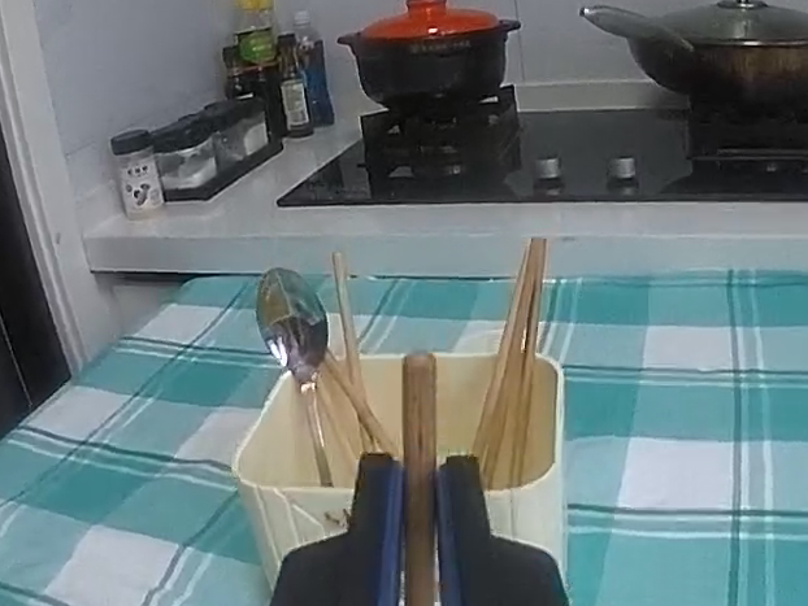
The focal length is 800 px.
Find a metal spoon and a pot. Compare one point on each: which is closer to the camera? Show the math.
Metal spoon: pixel (286, 306), depth ≈ 43.8 cm
Pot: pixel (430, 55), depth ≈ 99.7 cm
Comparison: 43.8 < 99.7
Answer: metal spoon
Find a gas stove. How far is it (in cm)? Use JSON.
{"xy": [460, 155], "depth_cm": 103.2}
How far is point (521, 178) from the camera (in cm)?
95.4
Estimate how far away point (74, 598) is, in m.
0.456
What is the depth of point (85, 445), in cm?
62.8
